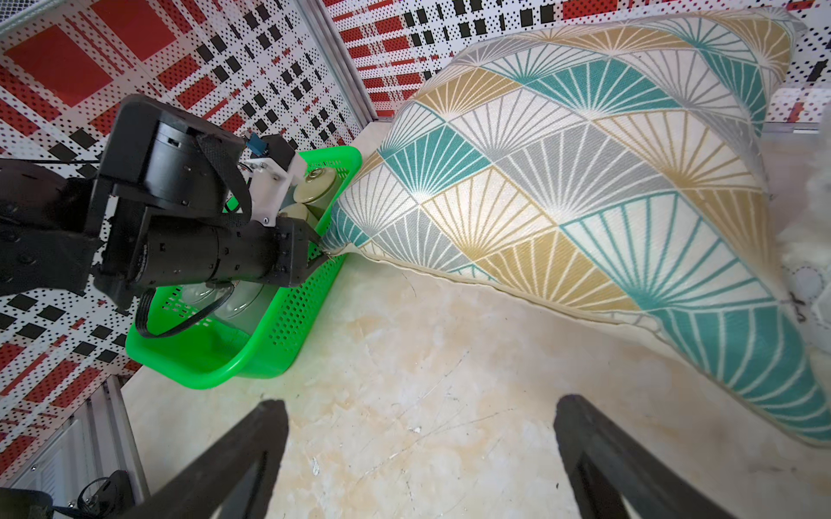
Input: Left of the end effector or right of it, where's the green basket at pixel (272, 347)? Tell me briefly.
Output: Looks like left.
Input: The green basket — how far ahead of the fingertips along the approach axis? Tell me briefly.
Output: 19.9 cm along the approach axis.
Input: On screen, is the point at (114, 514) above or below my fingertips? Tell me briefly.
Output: In the camera image, the point at (114, 514) is below the fingertips.
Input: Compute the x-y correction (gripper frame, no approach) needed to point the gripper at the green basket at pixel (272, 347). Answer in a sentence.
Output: Go 17.3 cm to the left and 15.7 cm down.
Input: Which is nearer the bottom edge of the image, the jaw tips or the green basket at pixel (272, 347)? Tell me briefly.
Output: The jaw tips are nearer the bottom of the image than the green basket at pixel (272, 347).
